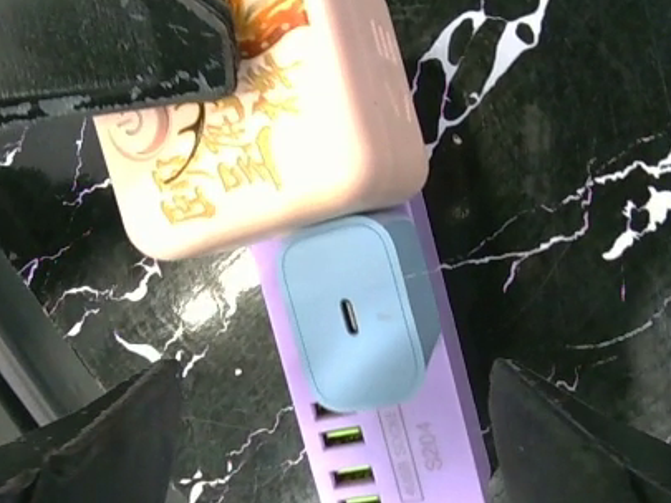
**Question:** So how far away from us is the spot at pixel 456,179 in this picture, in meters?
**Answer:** approx. 0.210 m

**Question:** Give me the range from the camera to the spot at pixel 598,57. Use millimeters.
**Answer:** approx. 197 mm

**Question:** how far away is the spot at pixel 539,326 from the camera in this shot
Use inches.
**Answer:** approx. 8.0 in

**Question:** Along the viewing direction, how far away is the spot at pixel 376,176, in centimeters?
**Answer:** approx. 12.6 cm

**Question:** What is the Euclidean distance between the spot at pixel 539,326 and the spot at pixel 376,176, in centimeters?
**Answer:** approx. 10.4 cm

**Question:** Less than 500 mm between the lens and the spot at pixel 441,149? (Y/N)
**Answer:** Y

